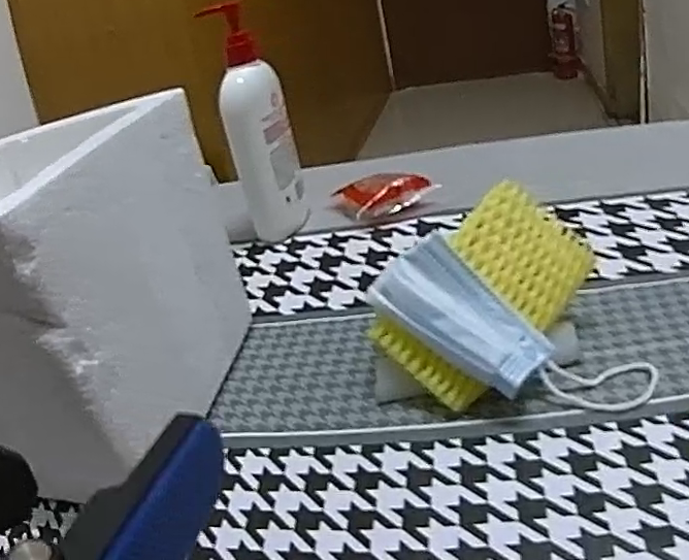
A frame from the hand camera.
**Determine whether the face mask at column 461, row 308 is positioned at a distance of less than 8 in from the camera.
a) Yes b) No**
b) No

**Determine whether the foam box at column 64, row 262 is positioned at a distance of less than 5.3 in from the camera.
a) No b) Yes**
a) No

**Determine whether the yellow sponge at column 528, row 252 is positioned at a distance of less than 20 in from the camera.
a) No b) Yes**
b) Yes

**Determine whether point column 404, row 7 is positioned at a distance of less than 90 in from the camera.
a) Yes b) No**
b) No

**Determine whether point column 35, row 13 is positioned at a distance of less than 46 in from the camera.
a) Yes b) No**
b) No

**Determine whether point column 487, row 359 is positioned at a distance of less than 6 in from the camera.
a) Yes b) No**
b) No

